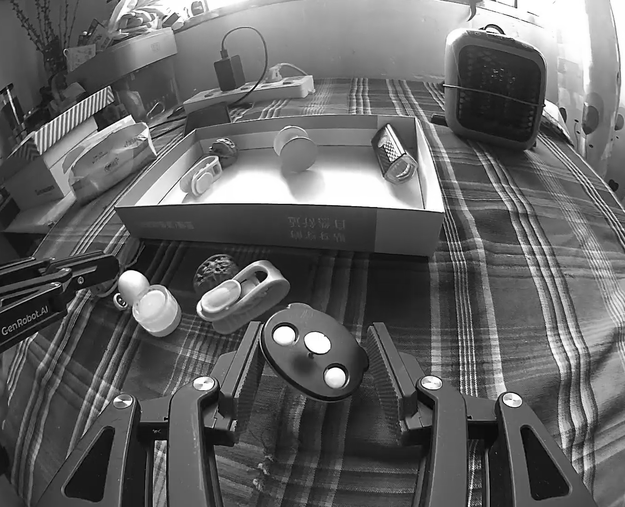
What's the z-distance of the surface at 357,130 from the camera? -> 25.2 centimetres
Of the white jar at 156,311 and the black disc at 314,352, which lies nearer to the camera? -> the black disc
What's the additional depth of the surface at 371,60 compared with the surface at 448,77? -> 24.8 centimetres
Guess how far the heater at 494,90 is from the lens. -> 21.0 centimetres
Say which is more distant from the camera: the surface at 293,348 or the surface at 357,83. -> the surface at 357,83
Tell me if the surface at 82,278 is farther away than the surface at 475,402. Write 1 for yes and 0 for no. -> 1
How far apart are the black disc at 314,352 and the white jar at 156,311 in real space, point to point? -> 9.6 centimetres
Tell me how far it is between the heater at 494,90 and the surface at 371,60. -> 36.9 centimetres
